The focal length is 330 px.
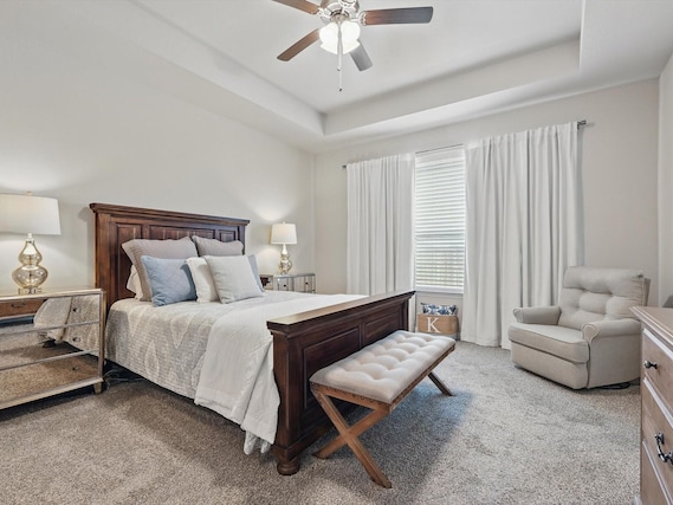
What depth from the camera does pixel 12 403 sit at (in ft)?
6.70

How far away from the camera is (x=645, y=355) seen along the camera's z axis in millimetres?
1240

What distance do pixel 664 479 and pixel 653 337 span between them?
0.41 meters

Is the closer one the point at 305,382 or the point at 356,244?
the point at 305,382

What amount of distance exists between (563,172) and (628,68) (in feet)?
3.13

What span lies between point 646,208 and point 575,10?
6.11 feet

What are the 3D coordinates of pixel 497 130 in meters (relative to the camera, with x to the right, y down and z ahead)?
(1.85, -1.41, 3.92)

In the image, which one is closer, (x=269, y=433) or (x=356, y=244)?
(x=269, y=433)

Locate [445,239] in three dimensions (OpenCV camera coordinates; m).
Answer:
(1.39, -0.17, 4.34)

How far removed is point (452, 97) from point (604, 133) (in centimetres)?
149

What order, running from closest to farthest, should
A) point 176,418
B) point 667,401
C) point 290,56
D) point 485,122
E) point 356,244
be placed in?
point 667,401 < point 176,418 < point 290,56 < point 485,122 < point 356,244

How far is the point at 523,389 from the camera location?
2.64 metres

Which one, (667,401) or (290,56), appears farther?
(290,56)

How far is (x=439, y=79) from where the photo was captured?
145 inches

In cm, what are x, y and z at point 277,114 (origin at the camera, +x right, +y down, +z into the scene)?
(-69, -160, 384)

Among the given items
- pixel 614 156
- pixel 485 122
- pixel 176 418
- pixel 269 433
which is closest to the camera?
pixel 269 433

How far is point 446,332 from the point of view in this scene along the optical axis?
407 cm

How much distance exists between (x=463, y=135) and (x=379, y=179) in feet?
3.83

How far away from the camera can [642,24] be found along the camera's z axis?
2381mm

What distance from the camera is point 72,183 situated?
271 centimetres

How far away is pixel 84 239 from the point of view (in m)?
2.79

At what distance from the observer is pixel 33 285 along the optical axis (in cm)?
229

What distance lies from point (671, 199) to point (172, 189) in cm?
447
